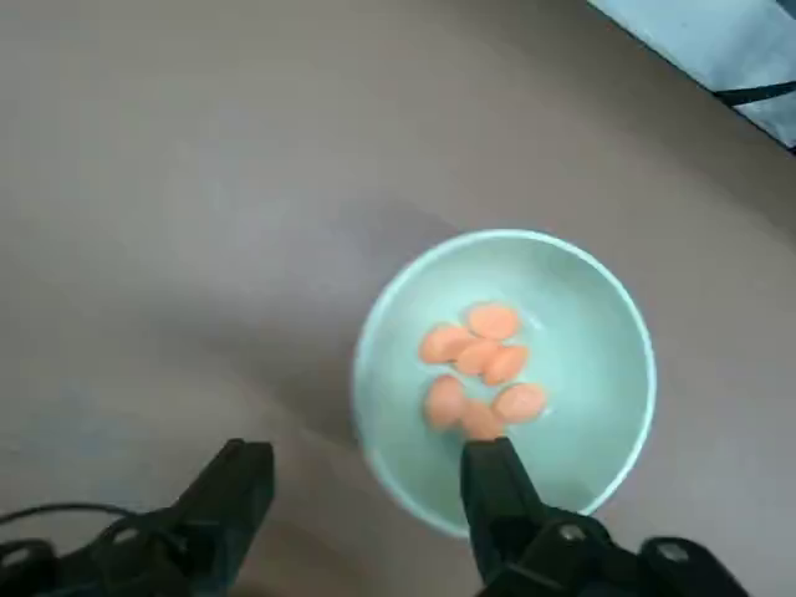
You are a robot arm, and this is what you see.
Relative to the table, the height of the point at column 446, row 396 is 1.6 cm.
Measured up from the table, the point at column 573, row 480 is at 3.7 cm.
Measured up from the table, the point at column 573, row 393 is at 2.3 cm.
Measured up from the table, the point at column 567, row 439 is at 2.7 cm.
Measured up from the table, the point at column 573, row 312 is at 2.9 cm.
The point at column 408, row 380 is 1.5 cm above the table.
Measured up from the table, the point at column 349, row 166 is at 0.0 cm.
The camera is 23.8 cm above the table.
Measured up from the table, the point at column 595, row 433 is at 3.3 cm.
